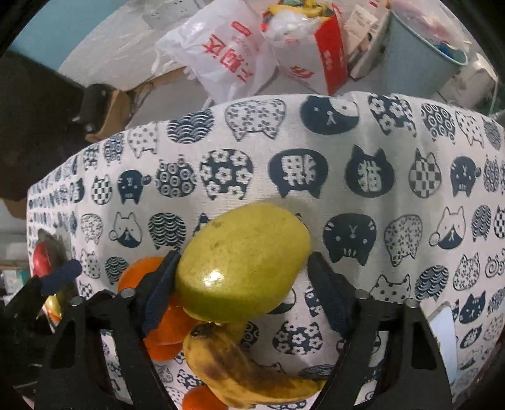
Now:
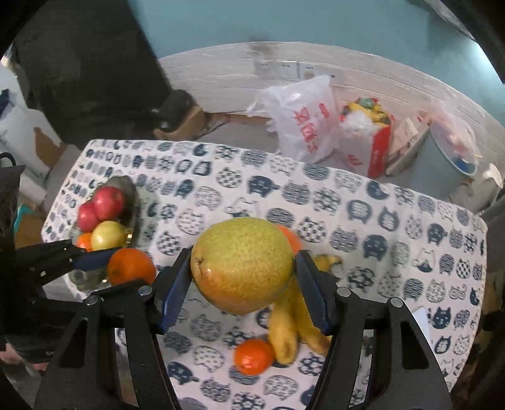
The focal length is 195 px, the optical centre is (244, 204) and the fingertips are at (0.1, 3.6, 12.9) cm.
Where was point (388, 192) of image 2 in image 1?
[354, 111]
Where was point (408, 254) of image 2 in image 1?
[419, 230]
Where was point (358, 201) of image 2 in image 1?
[290, 151]
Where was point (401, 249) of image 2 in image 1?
[406, 227]
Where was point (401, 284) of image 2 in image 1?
[413, 282]
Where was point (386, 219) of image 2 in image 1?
[364, 174]
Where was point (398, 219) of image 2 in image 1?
[391, 165]
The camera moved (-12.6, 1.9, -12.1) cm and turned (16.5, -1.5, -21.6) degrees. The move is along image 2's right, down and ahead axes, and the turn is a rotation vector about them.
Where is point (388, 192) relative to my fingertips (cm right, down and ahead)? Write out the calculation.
Match in image 1: (354, 111)
Lens distortion: large, but it has little effect on this depth
Corrected for the turn = (354, 111) rotated by (-16.5, 1.5, 21.6) degrees = (369, 215)
Disparity in y = 215 - 192 = 23 px
Pixels from centre = 215 - 204 = 11 px
Depth = (focal length * move down - pixels from centre * move ahead) / disparity = (195 * 1.9 - 11 * (-12.1)) / 23 = (370.5 - (-133.1)) / 23 = 503.6 / 23 = 21.9 cm
Right of the camera: about 20.2 cm
Down from the camera: about -1.7 cm
Offset = (right, down, depth) - fingertips = (20.2, -1.7, 21.9) - (0.1, 3.6, 12.9) = (20.1, -5.3, 9.0) cm
Between the fingers? no
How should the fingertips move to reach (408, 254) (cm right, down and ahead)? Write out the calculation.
Match in image 1: (419, 230)
Lens distortion: large, but it has little effect on this depth
Corrected for the turn = (419, 230) rotated by (-16.5, 1.5, 21.6) degrees = (417, 369)
Disparity in y = 369 - 254 = 115 px
Pixels from centre = 369 - 204 = 165 px
Depth = (focal length * move down - pixels from centre * move ahead) / disparity = (195 * 1.9 - 165 * (-12.1)) / 115 = (370.5 - (-1996.5)) / 115 = 2367 / 115 = 20.6 cm
Right of the camera: about 24.5 cm
Down from the camera: about 7.5 cm
Offset = (right, down, depth) - fingertips = (24.5, 7.5, 20.6) - (0.1, 3.6, 12.9) = (24.4, 3.9, 7.7) cm
Between the fingers? no
